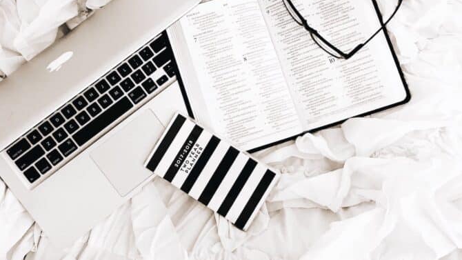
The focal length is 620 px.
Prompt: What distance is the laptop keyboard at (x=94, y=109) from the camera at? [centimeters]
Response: 79.6 cm

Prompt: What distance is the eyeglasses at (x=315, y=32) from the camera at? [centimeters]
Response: 80.8 cm

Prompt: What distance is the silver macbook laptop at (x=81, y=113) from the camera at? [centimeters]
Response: 79.2 cm

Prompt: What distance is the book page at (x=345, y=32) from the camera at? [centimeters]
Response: 81.8 cm

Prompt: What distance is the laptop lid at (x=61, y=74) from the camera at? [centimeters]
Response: 68.6 cm

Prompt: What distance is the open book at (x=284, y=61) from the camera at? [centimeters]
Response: 83.3 cm

